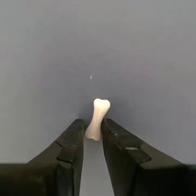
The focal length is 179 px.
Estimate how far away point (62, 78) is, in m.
0.104
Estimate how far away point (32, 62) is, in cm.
10.3
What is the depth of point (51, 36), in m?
0.100
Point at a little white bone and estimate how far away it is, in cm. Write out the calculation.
Position in the image: (97, 119)
Endpoints: (92, 139), (103, 99)
Apparent size = √((103 - 92)² + (139 - 99)²) = 41 px
Physical size ≈ 2.6 cm
Distance from the camera = focal length · physical size / apparent size = 179 · 2.6 / 41 = 11.4 cm
